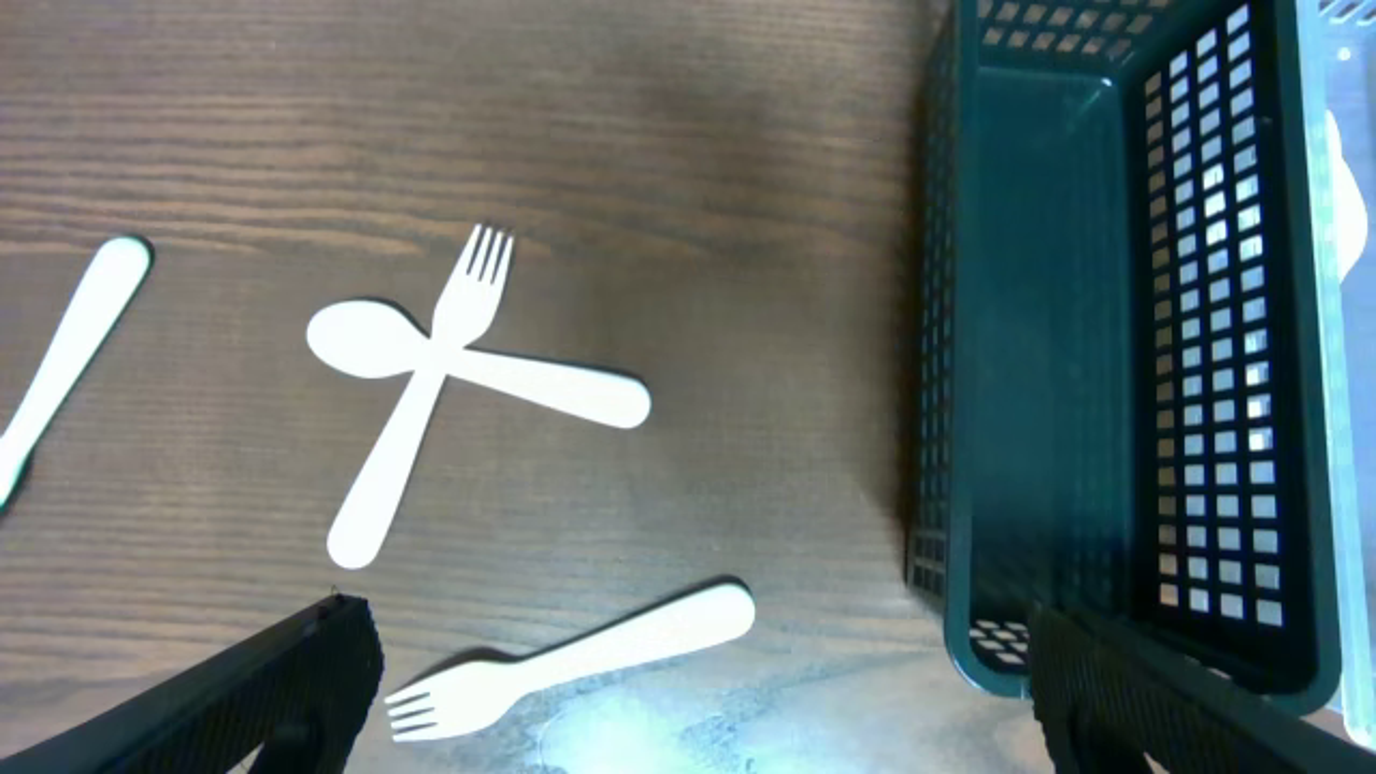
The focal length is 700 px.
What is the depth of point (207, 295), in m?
0.321
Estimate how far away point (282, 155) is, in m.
0.334
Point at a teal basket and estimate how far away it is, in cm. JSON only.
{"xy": [1125, 465], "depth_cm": 31.7}
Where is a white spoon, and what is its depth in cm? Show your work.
Location: (366, 340)
Edge pixels: (308, 328), (648, 393)
Size in pixels = sqrt((648 - 308)**2 + (393 - 328)**2) = 346 px
True size ~ 15.9 cm
Distance from the camera = focal length * true size / size in pixels = 700 * 15.9 / 346 = 32.2 cm
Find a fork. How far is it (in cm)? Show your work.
Location: (461, 699)
Edge pixels: (393, 723), (754, 602)
Size in pixels = sqrt((754 - 393)**2 + (723 - 602)**2) = 381 px
True size ~ 16.0 cm
Distance from the camera = focal length * true size / size in pixels = 700 * 16.0 / 381 = 29.4 cm
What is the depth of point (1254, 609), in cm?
24.8
